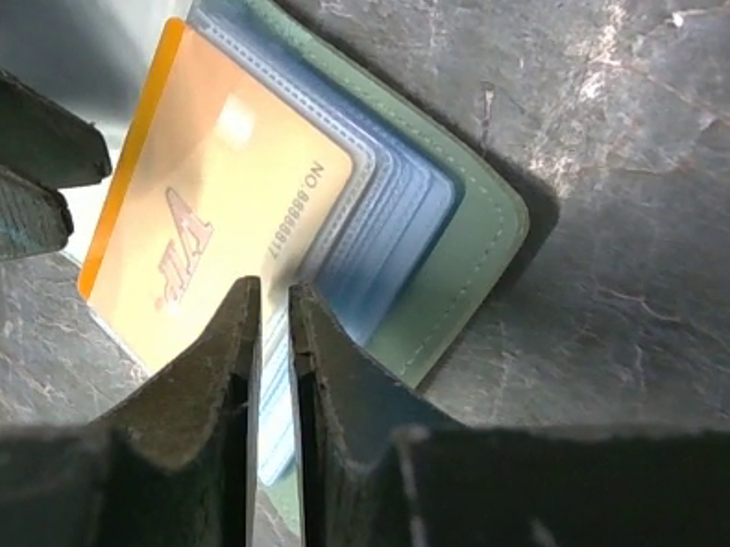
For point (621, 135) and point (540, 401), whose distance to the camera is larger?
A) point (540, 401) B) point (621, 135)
A
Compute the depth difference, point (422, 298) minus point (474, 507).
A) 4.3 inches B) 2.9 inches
A
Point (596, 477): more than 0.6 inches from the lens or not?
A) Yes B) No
A
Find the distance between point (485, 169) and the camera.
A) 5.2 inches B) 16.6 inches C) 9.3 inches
A
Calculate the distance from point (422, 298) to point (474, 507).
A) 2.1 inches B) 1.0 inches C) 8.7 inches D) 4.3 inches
D
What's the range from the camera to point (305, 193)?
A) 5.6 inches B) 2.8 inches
A
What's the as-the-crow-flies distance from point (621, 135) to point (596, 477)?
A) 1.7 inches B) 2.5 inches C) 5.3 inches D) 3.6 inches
D
